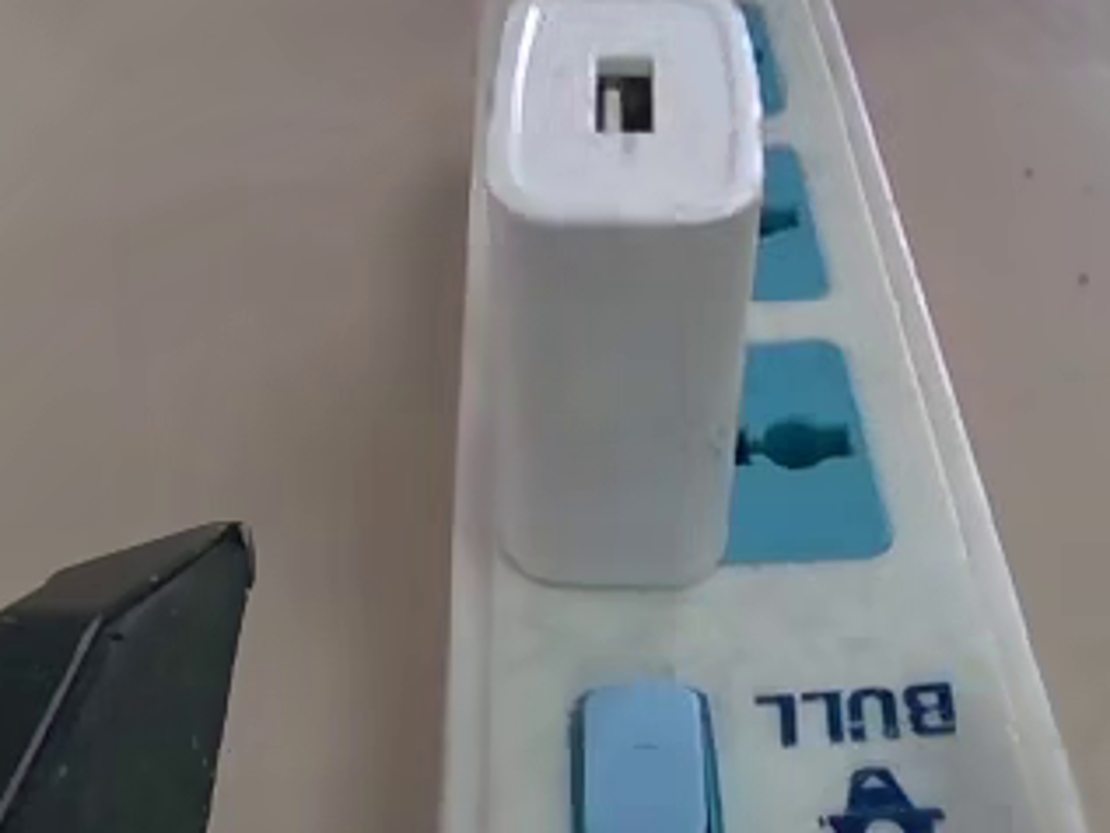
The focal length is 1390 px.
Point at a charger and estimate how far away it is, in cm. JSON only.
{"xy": [621, 299], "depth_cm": 11.1}
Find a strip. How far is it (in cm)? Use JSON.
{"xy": [933, 677], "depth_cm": 12.7}
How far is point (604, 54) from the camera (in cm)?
12.1
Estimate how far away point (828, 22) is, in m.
0.206
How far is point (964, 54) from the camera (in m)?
0.256
